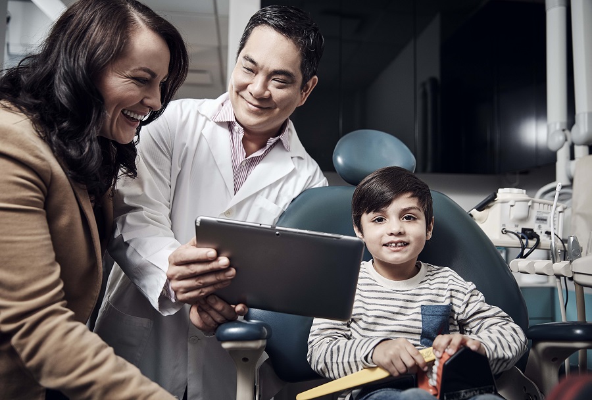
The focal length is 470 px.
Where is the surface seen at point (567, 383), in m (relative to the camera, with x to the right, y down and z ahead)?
(0.36, 0.24, 0.62)

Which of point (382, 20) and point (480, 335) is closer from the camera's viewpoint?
point (480, 335)

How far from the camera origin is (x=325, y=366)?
1010 millimetres

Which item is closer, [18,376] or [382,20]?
[18,376]

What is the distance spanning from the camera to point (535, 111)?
2.85m

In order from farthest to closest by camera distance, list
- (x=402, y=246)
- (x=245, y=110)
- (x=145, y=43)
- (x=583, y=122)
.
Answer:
(x=583, y=122) → (x=245, y=110) → (x=402, y=246) → (x=145, y=43)

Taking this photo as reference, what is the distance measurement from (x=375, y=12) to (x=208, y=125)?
177 centimetres

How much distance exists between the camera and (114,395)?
699 mm

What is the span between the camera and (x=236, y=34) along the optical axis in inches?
100

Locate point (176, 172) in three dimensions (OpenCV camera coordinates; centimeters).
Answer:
(-34, -8, 135)

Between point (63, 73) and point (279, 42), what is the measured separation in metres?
0.63

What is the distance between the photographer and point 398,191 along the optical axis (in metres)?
1.13

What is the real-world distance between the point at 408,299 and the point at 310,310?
0.97 ft

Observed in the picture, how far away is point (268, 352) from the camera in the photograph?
1149 millimetres

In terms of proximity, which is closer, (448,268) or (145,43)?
(145,43)

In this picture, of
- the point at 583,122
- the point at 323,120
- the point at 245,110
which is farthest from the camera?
the point at 323,120

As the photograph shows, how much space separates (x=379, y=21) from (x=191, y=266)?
7.55 feet

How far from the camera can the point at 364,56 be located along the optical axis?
2.80 meters

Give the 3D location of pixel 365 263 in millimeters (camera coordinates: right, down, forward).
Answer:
(179, 163, 1212)

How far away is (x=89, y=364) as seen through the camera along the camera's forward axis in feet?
2.29

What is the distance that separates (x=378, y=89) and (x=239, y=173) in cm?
164

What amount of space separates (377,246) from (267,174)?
433 mm

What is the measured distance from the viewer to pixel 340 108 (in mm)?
2770
